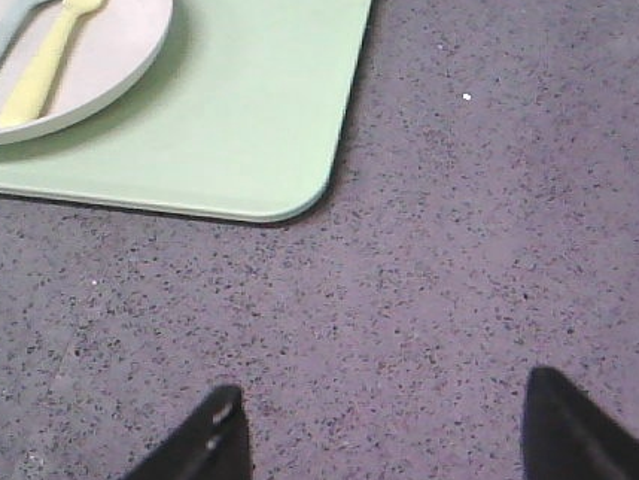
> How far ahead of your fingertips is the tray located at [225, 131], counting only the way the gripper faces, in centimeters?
32 cm
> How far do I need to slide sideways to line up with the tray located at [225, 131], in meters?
0.10 m to the left
